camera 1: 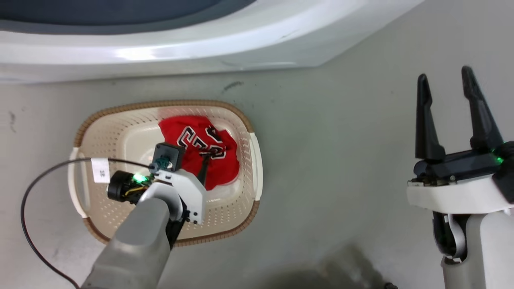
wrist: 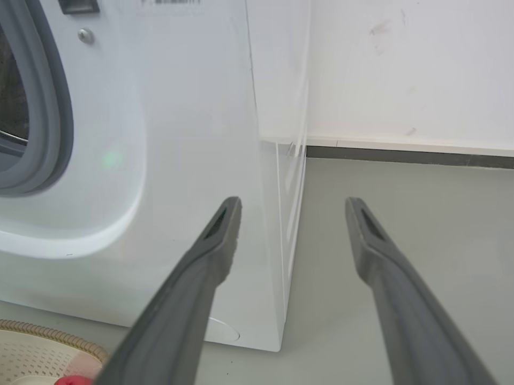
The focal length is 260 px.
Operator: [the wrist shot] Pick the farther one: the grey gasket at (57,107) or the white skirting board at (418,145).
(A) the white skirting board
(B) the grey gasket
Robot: A
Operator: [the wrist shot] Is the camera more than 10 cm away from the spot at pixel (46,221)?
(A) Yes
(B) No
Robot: A
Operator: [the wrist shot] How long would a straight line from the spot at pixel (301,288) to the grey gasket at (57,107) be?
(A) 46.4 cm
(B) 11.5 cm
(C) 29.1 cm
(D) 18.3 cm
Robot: A
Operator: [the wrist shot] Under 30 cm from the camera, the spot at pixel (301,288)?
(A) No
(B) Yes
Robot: A
